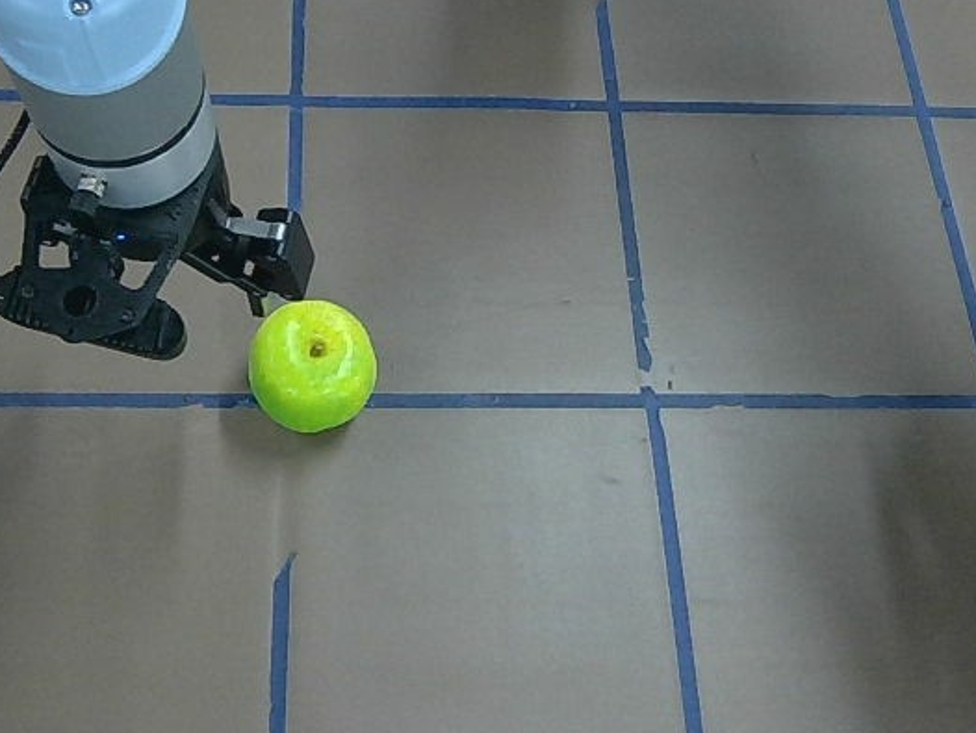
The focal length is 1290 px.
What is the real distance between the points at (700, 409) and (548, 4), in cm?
35.0
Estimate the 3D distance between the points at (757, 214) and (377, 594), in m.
0.389
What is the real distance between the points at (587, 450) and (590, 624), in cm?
11.1
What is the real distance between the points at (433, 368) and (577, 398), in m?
0.098
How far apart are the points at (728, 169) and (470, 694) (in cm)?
42.0
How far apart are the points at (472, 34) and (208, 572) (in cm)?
45.3
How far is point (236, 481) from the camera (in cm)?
82.6
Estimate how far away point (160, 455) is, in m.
0.831
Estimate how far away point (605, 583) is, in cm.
80.3
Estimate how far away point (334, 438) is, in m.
0.840
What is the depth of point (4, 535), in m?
0.803
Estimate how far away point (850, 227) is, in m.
0.942
